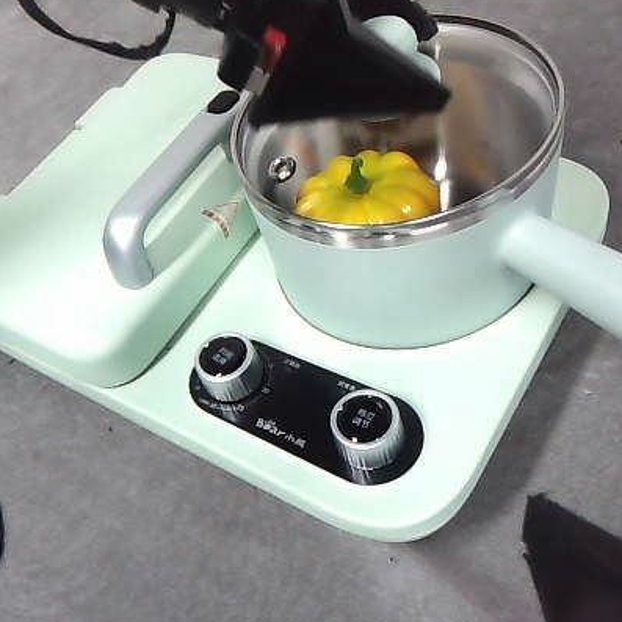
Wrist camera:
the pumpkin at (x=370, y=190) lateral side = right
